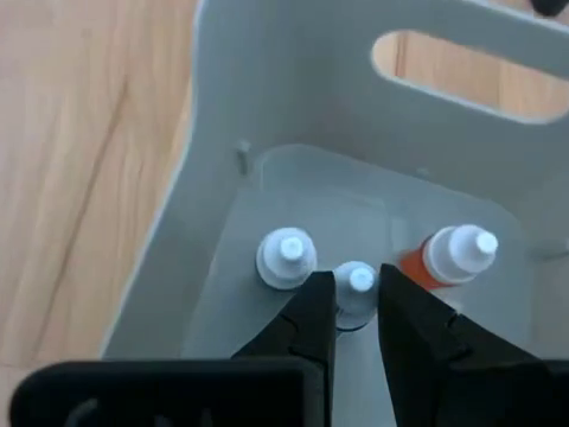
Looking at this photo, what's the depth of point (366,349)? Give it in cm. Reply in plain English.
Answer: Around 12.8 centimeters.
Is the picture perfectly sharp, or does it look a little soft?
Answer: It looks a little soft and blurry.
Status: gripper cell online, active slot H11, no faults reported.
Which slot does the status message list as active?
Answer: Slot H11
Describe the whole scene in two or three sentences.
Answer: A black gripper reaches into a grey plastic bin that has a cut-out handle. Three small bottles with white tops are in the bin, one of them with an orange body, and the middle one is between the gripper's fingers. Light wood with visible grain surrounds the bin.
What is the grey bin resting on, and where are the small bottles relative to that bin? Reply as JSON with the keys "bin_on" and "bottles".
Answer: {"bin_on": "light wooden surface", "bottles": "inside the bin"}
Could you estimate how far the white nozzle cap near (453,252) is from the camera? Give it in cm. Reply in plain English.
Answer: It's 10.3 centimeters away.
